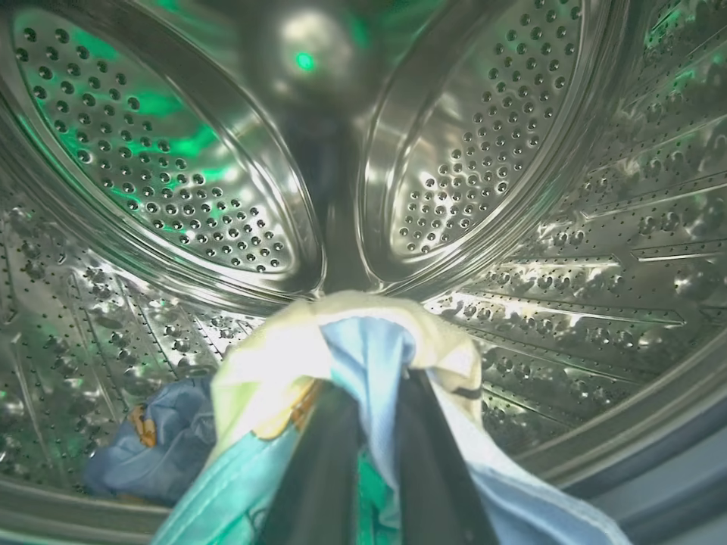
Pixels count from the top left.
depth at the surface at (629,437):
0.150 meters
the steel drum at (129,167) z distance from camera:
0.339 meters
measured depth of the surface at (281,191):
0.354 meters
the surface at (126,412) distance to camera:
0.279 meters
direct distance the steel drum at (129,167)–the surface at (509,382):
0.382 meters
viewer distance to the surface at (509,382):
0.314 meters
